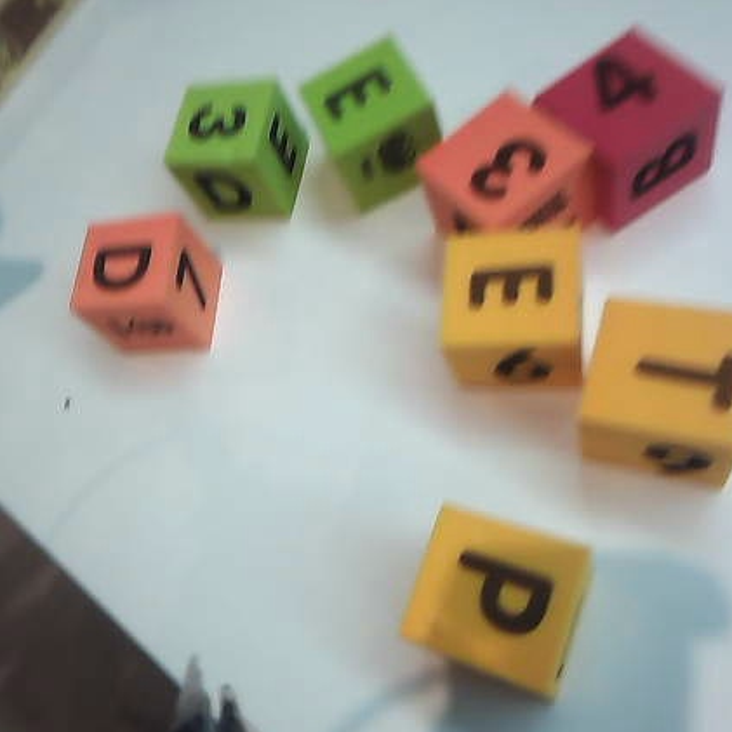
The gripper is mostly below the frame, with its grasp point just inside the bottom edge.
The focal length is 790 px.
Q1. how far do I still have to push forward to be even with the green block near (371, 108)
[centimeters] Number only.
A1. 32.1

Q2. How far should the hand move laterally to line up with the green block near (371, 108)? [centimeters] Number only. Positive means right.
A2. 4.1

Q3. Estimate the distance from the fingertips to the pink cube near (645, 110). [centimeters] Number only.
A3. 30.7

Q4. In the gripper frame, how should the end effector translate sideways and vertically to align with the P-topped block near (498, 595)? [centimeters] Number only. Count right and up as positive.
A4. 7.7, -10.8

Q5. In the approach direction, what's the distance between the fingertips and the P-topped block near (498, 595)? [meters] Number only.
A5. 0.132

